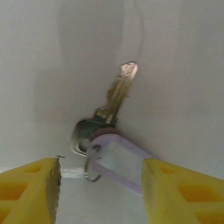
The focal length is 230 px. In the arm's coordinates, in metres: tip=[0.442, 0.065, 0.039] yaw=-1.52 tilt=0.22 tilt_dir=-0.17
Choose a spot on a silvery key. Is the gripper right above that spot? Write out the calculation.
Silvery key: at (115, 99)
Going straight down, the gripper lands at: (98, 148)
Offset right in the picture ≈ 0.008 m
Offset up in the picture ≈ 0.023 m
Picture right, in the arm's axes = (cos(yaw), sin(yaw)) = (cos(-1.52), sin(-1.52)) = (0.051, -0.999)
Picture up, in the arm's axes = (-sin(yaw), cos(yaw)) = (0.999, 0.051)
Move = offset right × picture right + offset up × picture up = 0.008 × (0.051, -0.999) + 0.023 × (0.999, 0.051) = (0.023, -0.007) m
Goal = tip + move = (0.442, 0.065) + (0.023, -0.007) = (0.465, 0.058) m
Distance to move = √(0.023² + (-0.007)²) = 0.024 m
Lined up (within 0.02 m)? 0.024 ≥ 0.02, so no
